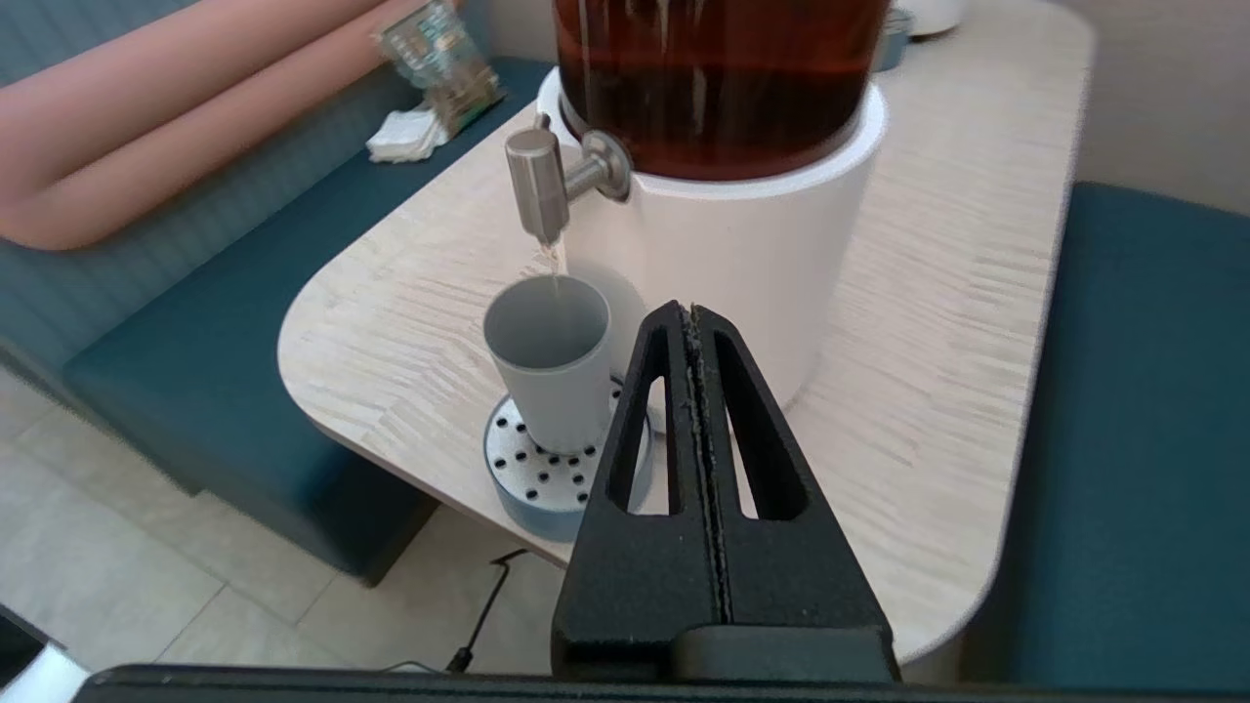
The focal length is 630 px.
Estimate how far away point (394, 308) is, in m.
0.60
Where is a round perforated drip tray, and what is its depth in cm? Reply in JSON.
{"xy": [544, 479], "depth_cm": 42.8}
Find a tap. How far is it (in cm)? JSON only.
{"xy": [549, 186], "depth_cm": 30.3}
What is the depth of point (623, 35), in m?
0.29
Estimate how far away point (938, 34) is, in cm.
91.4
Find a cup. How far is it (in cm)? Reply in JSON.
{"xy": [549, 318], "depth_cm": 40.4}
